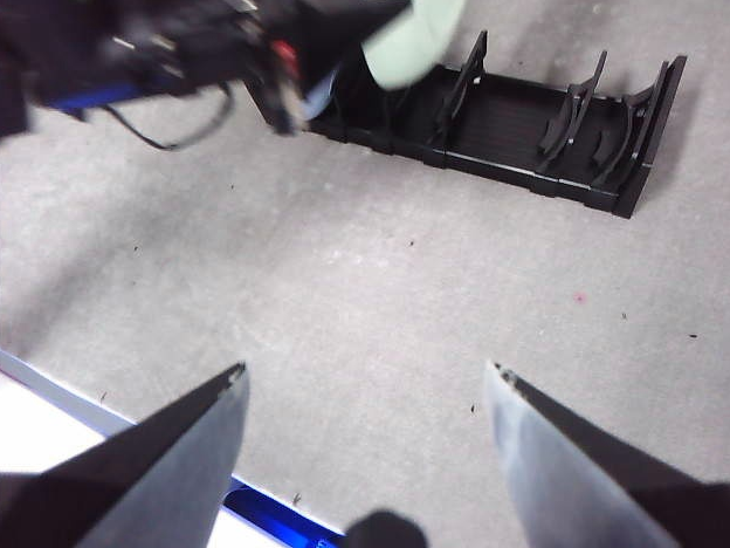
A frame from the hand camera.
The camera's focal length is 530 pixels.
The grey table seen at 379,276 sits 50.2 cm from the camera.
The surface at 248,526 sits 43.6 cm from the camera.
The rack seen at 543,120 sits 52.5 cm from the camera.
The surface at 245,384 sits 12.6 cm from the camera.
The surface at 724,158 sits 47.5 cm from the camera.
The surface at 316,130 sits 58.4 cm from the camera.
